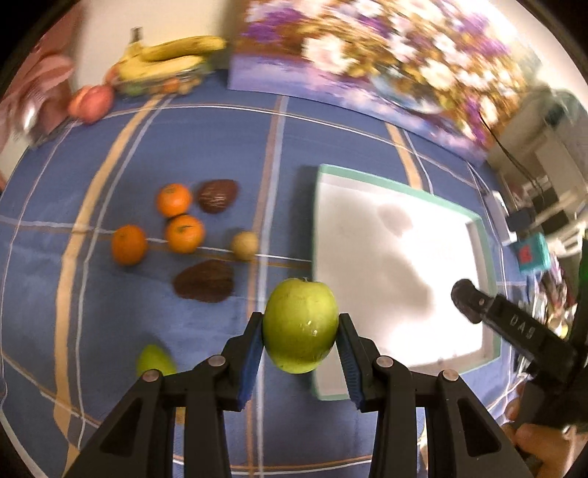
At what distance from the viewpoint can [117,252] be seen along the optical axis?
0.166m

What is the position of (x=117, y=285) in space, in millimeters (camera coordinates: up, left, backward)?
(-27, 185, -177)

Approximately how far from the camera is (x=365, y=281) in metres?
0.235

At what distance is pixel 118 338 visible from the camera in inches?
6.35

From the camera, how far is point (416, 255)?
26.2cm

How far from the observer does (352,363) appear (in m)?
0.078

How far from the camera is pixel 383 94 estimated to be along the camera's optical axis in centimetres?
30.4

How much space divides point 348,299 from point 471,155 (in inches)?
19.47

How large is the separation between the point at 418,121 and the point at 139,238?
0.492m

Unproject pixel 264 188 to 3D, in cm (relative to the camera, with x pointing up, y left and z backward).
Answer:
(8.0, 3.7, -24.6)

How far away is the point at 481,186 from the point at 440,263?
0.319 meters

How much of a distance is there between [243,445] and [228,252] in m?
0.194

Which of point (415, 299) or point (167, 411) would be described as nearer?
point (167, 411)

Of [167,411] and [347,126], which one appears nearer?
[167,411]

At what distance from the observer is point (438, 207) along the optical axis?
28.5 cm

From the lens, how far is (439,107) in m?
0.302

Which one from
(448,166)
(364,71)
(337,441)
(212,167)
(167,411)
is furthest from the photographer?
(448,166)

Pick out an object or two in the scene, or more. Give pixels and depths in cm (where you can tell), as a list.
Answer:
- flower painting (368,55)
- small yellowish fruit (244,245): 20.2 cm
- reddish fruit (92,103)
- green apple (300,331): 9.5 cm
- white tray (386,239): 25.9 cm
